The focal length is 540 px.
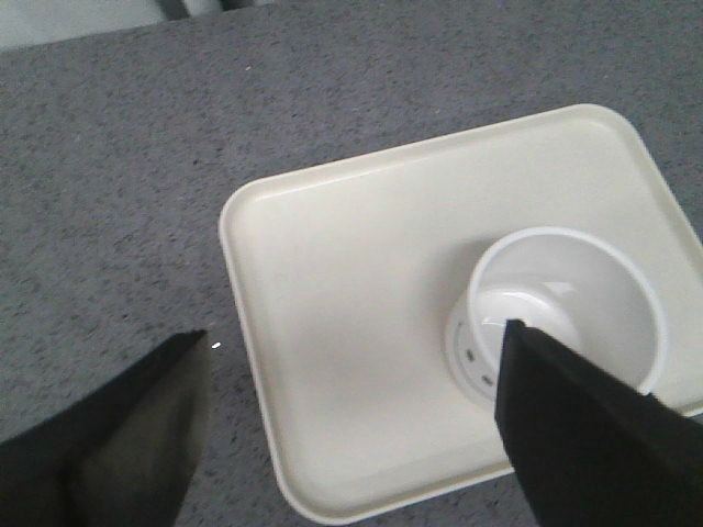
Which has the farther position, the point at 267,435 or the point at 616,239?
the point at 616,239

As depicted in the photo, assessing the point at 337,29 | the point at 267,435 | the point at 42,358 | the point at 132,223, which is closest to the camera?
the point at 267,435

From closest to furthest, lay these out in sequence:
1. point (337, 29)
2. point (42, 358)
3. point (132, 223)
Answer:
point (42, 358) → point (132, 223) → point (337, 29)

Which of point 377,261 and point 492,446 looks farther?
point 377,261

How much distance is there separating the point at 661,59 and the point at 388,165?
0.24 meters

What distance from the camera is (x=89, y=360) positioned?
328 mm

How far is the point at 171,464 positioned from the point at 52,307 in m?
0.29

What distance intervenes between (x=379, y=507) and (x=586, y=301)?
166mm

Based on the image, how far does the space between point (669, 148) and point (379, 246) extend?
23.0 centimetres

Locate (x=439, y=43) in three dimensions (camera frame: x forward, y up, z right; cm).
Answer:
(43.0, 15.6, 7.0)

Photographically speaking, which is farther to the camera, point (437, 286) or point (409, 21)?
point (409, 21)

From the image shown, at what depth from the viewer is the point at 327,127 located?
0.40m

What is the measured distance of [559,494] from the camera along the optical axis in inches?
3.50

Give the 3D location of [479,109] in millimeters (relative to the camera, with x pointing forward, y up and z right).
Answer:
(407, 98, 96)

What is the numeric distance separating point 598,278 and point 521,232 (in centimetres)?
5.5

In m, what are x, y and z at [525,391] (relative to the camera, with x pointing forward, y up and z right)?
(0.100, -0.028, 0.032)

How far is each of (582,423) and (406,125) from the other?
13.22 inches

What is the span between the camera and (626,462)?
73 mm

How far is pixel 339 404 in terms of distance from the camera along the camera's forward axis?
322mm

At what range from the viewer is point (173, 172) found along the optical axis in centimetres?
37.7

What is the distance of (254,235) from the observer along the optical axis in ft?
1.18

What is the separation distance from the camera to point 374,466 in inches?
12.22

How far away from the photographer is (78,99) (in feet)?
1.30
